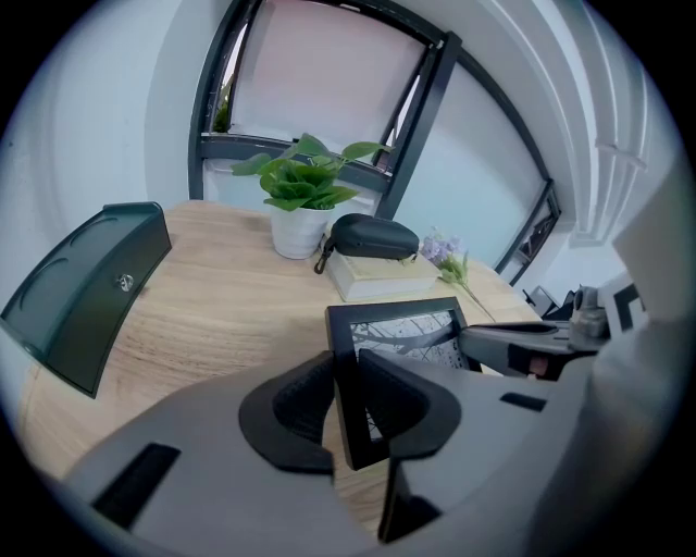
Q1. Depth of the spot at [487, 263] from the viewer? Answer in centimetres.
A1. 146

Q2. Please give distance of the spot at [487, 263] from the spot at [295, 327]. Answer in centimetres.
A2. 205

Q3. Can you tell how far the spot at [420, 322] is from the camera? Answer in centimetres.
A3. 14

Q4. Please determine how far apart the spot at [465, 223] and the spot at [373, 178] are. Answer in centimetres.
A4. 85

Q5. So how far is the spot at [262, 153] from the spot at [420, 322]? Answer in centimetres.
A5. 31

